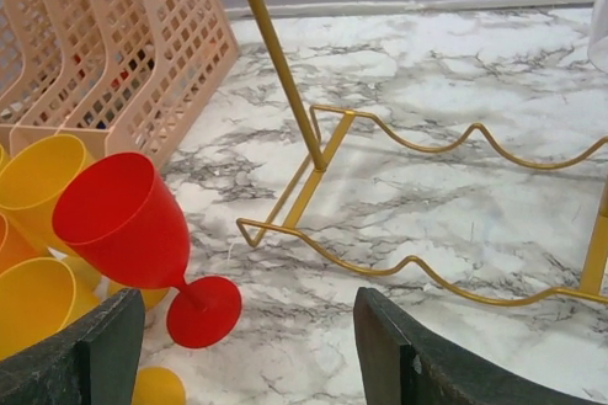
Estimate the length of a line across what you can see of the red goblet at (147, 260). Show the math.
Real span ≈ 18.4 cm
Opposite edges: (85, 170), (205, 346)
Apparent span = sqrt((205 - 85)^2 + (346 - 170)^2) = 213 px
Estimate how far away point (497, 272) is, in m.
0.425
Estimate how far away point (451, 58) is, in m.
0.607
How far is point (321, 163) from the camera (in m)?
0.485
